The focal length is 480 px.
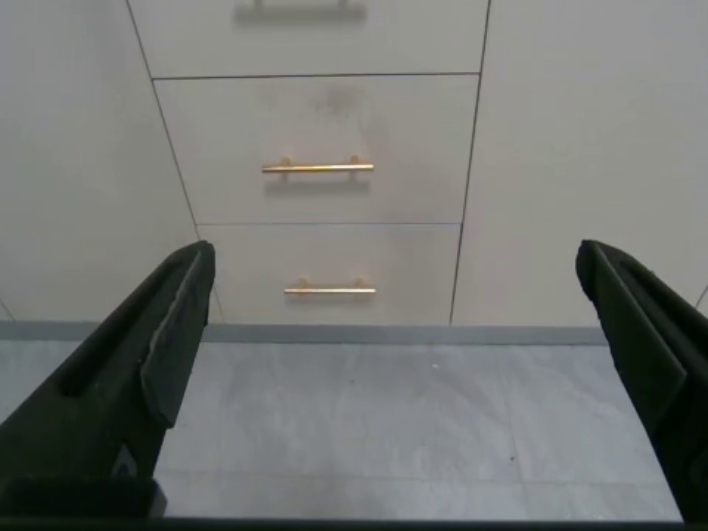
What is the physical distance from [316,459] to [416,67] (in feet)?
2.053

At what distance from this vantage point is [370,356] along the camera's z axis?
0.928 m

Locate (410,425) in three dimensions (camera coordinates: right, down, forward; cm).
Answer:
(9.9, 27.7, 83.1)

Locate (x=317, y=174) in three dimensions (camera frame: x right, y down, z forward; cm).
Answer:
(-5.1, -13.0, 69.0)

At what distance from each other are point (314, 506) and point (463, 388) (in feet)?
1.068

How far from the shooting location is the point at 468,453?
31.30 inches

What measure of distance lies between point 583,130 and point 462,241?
0.783ft

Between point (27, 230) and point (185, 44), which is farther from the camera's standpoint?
point (27, 230)

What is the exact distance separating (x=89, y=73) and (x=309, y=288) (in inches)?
17.70

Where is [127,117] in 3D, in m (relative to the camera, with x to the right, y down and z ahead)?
(-0.299, -0.196, 0.637)

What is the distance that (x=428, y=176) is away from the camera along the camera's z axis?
0.689 meters

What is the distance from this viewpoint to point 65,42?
1.884ft

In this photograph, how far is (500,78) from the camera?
0.595m

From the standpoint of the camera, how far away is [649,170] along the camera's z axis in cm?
67.4

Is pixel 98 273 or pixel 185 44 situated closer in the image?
pixel 185 44

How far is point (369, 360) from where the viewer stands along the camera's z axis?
3.022ft

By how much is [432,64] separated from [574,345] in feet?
2.037

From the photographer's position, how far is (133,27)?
56.0 cm

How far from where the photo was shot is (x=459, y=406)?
0.851 m

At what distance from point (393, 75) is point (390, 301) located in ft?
1.328

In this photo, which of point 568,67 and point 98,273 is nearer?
point 568,67
